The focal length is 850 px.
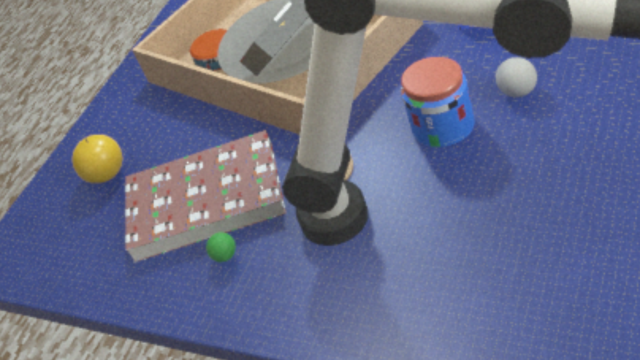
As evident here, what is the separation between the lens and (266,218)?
1196 mm

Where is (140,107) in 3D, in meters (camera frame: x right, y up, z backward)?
(-0.316, 0.127, -1.466)

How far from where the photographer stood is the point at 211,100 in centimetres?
140.8

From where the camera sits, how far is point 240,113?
1376 mm

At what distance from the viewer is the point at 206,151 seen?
1.29m

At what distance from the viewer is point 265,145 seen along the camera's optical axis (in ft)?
4.15

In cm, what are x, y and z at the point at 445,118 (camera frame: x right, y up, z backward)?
(16.9, 8.5, -116.0)

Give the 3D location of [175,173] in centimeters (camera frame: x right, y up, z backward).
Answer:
(-22.0, 1.0, -127.4)

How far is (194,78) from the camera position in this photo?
139.1 cm

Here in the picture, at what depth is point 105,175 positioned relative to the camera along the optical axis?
1312 millimetres

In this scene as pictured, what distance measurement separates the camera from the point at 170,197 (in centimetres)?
123.9

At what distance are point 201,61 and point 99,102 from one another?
211mm

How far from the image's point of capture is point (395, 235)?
3.663 feet
